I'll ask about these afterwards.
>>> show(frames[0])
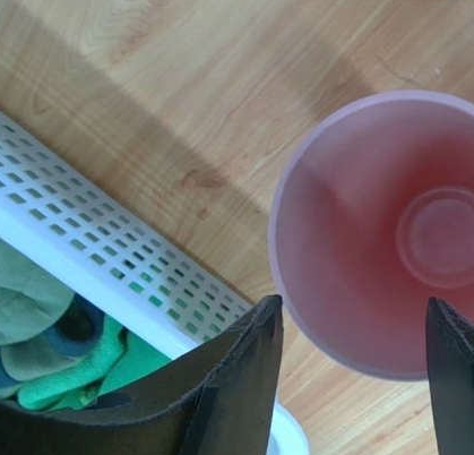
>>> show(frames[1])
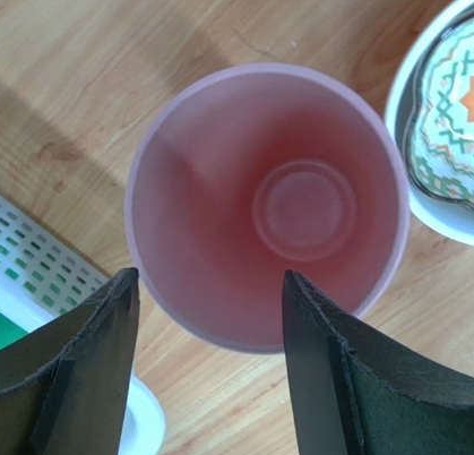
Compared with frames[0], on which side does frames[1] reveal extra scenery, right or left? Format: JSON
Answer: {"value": "right"}
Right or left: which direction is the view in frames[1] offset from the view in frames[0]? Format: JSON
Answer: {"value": "right"}
